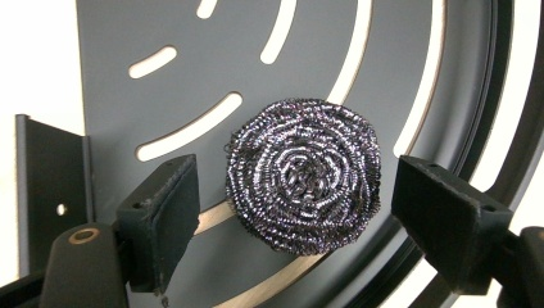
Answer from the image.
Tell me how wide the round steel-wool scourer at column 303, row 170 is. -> Approx. 0.053 metres
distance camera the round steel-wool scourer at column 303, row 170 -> Approx. 0.093 metres
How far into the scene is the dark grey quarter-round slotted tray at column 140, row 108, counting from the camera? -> Approx. 0.136 metres
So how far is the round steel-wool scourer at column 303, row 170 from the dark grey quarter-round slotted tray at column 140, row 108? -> Approx. 0.090 metres
